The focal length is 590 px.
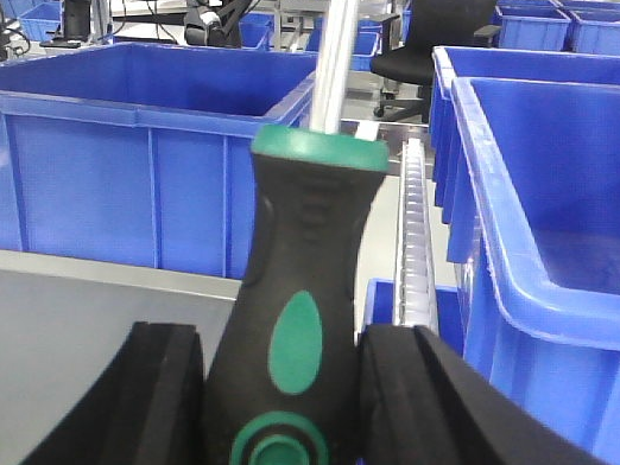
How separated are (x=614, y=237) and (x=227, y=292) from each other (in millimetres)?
442

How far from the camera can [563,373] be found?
24.3cm

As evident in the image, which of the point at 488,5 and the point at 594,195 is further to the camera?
the point at 488,5

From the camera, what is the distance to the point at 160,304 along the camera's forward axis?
50.7 centimetres

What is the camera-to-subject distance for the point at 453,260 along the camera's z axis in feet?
1.90

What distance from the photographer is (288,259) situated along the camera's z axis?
9.7cm

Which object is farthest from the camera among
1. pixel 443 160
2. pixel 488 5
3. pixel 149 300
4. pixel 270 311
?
pixel 488 5

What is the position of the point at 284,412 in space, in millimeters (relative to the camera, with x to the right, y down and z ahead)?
(-4, 29, 96)

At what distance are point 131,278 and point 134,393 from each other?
46.8cm

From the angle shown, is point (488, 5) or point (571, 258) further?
point (488, 5)

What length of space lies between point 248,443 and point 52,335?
41.2 cm

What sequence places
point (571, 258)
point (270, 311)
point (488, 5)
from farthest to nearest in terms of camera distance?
point (488, 5) > point (571, 258) > point (270, 311)

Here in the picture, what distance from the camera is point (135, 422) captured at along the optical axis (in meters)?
0.08

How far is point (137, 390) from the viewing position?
0.291 feet

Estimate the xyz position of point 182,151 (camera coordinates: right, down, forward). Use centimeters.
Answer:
(-10.8, -6.9, 49.0)

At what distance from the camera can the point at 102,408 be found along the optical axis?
85 mm

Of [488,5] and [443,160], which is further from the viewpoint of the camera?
[488,5]

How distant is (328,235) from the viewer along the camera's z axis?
0.10 m

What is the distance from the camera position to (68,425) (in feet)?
0.27

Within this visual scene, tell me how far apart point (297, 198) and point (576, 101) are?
621 millimetres

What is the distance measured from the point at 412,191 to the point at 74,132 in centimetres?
50.0

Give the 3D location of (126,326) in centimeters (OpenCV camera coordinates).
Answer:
(-14.9, 7.7, 47.4)

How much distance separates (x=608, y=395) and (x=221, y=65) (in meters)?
0.79
